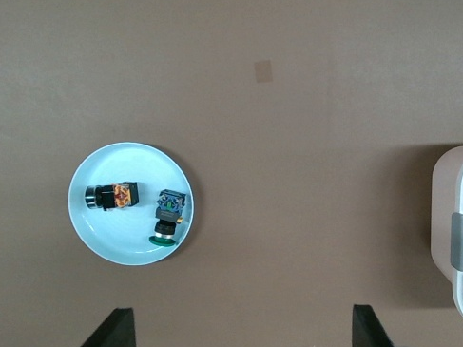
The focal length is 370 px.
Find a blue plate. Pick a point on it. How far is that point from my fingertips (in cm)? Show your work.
Where the fingertips would meet: pixel (246, 313), depth ≈ 16.4 cm
Blue plate: pixel (117, 234), depth ≈ 56.0 cm
Forward = object depth − fingertip depth = 56.0 − 16.4 = 39.6 cm
Right of the fingertips ≈ -22.1 cm
Down from the fingertips ≈ 2.9 cm
Total distance = √(forward² + right² + down²) = √(39.6² + (-22.1)² + 2.9²) = 45.4 cm
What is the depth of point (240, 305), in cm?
57.6
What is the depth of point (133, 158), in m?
0.546
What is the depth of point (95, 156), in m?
0.536
